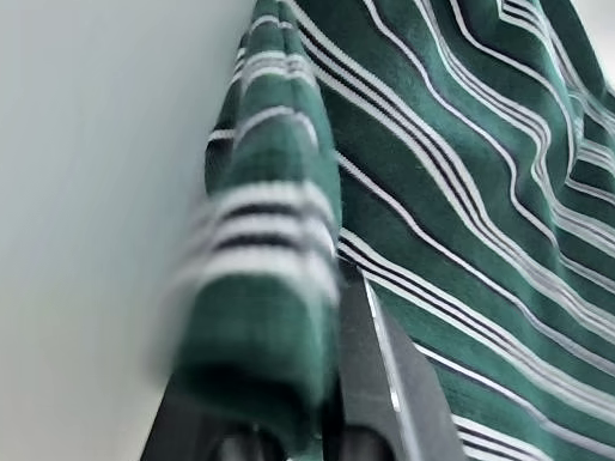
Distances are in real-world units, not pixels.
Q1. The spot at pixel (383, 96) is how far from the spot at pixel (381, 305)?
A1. Measured in 3D, the distance from the spot at pixel (381, 305) to the spot at pixel (383, 96) is 2.5 inches.

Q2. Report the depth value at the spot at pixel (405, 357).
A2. The z-distance from the camera to the spot at pixel (405, 357) is 2.6 inches.

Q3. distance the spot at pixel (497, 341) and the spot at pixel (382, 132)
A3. The distance of the spot at pixel (497, 341) from the spot at pixel (382, 132) is about 3.3 inches.

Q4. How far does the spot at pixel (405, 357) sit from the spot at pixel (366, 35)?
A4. Between the spot at pixel (366, 35) and the spot at pixel (405, 357), the distance is 3.4 inches.

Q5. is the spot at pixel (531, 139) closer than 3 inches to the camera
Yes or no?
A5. No.

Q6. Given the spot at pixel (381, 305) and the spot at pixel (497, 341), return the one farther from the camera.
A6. Out of the spot at pixel (381, 305) and the spot at pixel (497, 341), the one further from the camera is the spot at pixel (497, 341).

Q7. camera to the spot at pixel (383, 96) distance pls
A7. The spot at pixel (383, 96) appears at a camera distance of 4.2 inches.

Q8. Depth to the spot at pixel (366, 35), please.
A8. The spot at pixel (366, 35) lies at roughly 4.1 inches from the camera.

